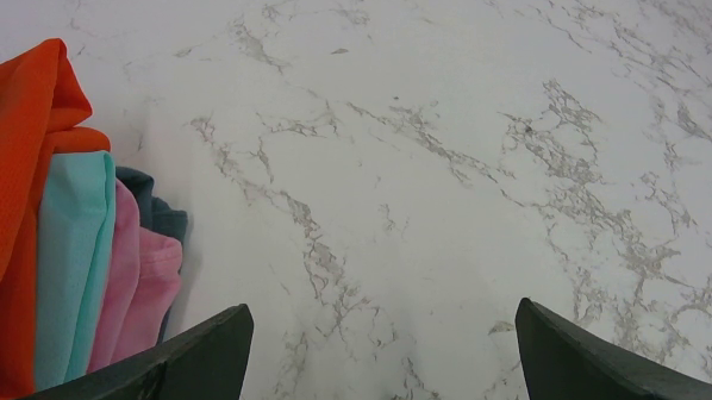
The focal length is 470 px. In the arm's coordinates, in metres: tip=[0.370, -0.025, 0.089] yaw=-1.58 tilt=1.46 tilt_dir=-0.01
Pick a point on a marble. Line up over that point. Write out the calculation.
Marble: pixel (400, 154)
Going straight down, the gripper lands at: (383, 389)
Offset right in the image ≈ 0.011 m
Offset up in the image ≈ 0.143 m
Image right, in the arm's axes = (cos(yaw), sin(yaw)) = (cos(-1.58), sin(-1.58)) = (-0.009, -1.000)
Image up, in the arm's axes = (-sin(yaw), cos(yaw)) = (1.000, -0.009)
Move = offset right * image right + offset up * image up = 0.011 * (-0.009, -1.000) + 0.143 * (1.000, -0.009) = (0.143, -0.012) m
Goal = tip + move = (0.370, -0.025) + (0.143, -0.012) = (0.513, -0.037) m
Distance to move = sqrt(0.143^2 + (-0.012)^2) = 0.144 m
Lined up already (within 0.02 m)? 0.144 >= 0.02, so no
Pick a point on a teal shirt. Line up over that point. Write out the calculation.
Teal shirt: pixel (77, 208)
Going straight down, the gripper lands at: (383, 389)
Offset right in the image ≈ -0.117 m
Offset up in the image ≈ 0.047 m
Image right, in the arm's axes = (cos(yaw), sin(yaw)) = (cos(-1.58), sin(-1.58)) = (-0.009, -1.000)
Image up, in the arm's axes = (-sin(yaw), cos(yaw)) = (1.000, -0.009)
Move = offset right * image right + offset up * image up = -0.117 * (-0.009, -1.000) + 0.047 * (1.000, -0.009) = (0.048, 0.117) m
Goal = tip + move = (0.370, -0.025) + (0.048, 0.117) = (0.418, 0.092) m
Distance to move = sqrt(0.048^2 + 0.117^2) = 0.126 m
Lined up already (within 0.02 m)? 0.126 >= 0.02, so no
